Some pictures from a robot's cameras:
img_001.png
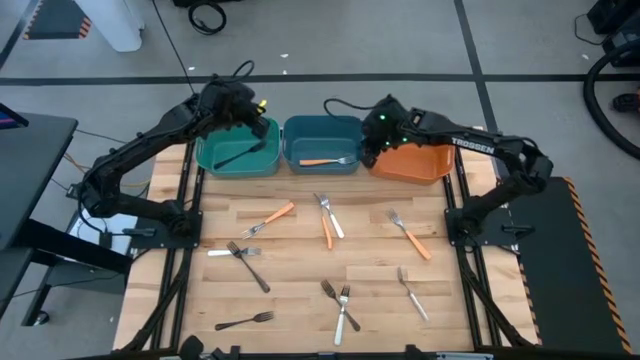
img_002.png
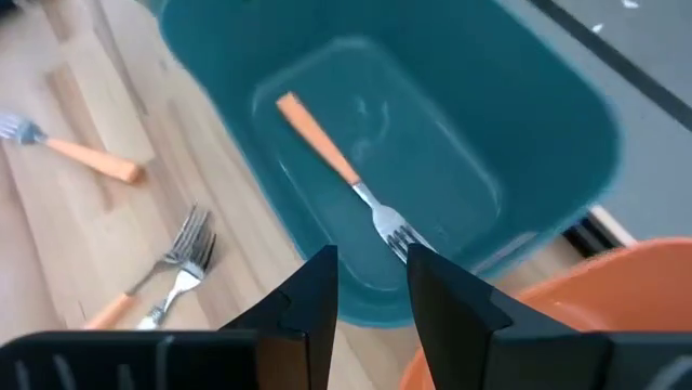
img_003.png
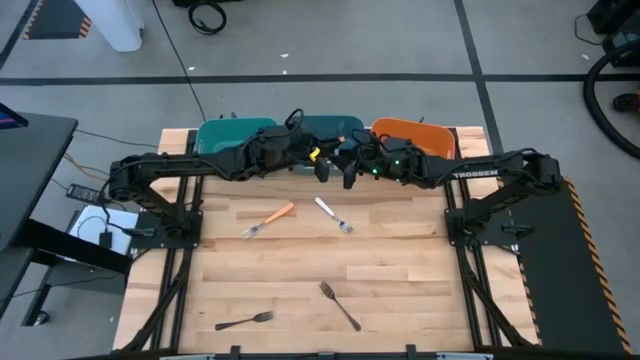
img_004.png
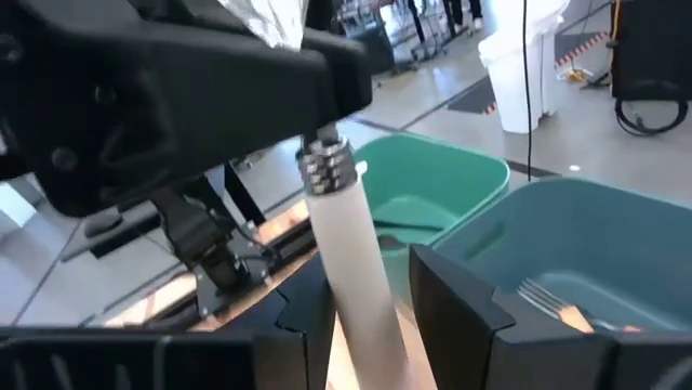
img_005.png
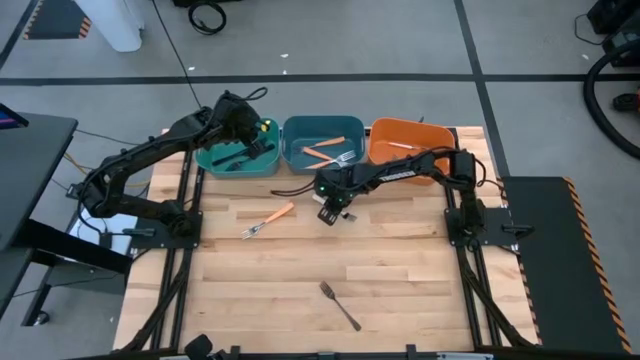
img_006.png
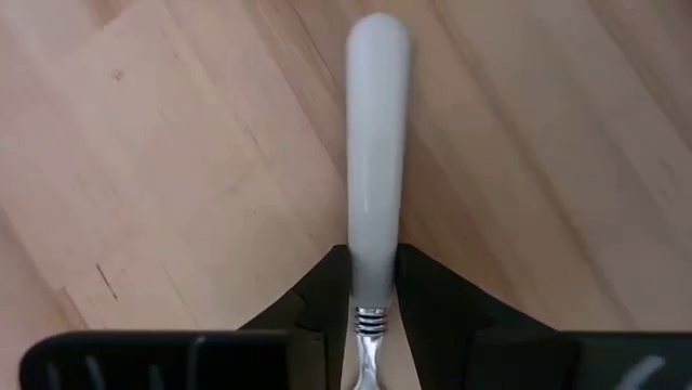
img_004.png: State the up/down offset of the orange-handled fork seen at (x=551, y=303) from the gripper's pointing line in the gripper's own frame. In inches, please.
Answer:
6.9 down
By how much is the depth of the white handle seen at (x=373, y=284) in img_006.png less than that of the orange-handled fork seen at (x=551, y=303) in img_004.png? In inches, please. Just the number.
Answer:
10.3
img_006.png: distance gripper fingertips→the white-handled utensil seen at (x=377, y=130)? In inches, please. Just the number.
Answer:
1.6
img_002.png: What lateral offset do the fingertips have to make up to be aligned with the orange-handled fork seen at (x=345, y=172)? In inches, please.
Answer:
0.3 to the left
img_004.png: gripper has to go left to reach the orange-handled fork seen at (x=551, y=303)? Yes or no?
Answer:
no
